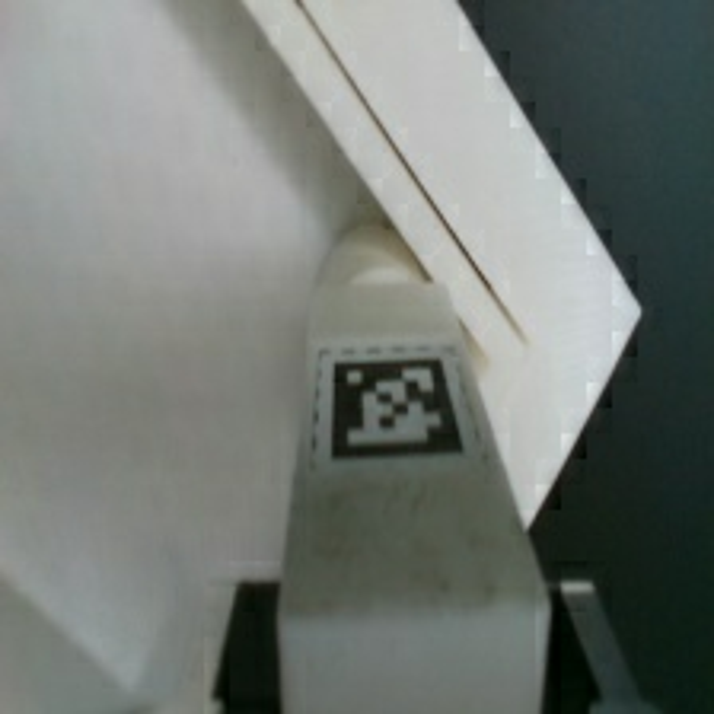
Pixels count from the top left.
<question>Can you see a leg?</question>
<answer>yep</answer>
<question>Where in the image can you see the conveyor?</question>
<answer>No conveyor in view, so I can't say.</answer>
